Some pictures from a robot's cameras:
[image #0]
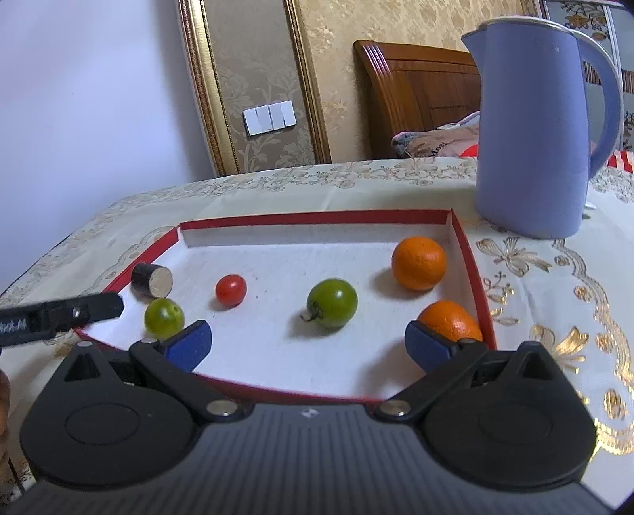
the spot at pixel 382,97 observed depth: 39.4 inches
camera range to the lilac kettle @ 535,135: 8.2 inches
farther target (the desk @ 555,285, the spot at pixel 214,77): the spot at pixel 214,77
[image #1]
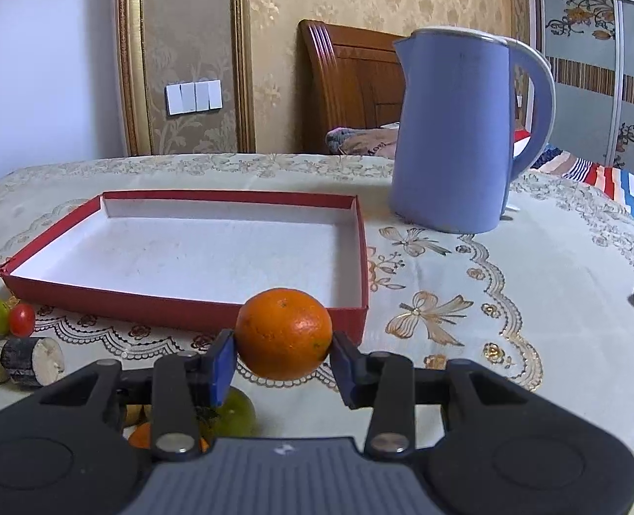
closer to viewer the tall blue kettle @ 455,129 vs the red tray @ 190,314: the red tray
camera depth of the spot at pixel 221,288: 11.8 inches
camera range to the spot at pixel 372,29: 53.2 inches
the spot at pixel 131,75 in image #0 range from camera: 28.6 inches
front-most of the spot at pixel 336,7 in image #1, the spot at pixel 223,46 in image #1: the spot at pixel 223,46 in image #1
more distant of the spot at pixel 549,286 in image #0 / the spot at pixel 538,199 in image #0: the spot at pixel 538,199 in image #0
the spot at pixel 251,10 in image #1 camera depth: 39.6 inches
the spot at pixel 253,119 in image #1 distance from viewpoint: 46.3 inches
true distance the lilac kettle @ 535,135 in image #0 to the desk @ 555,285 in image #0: 5.8 inches
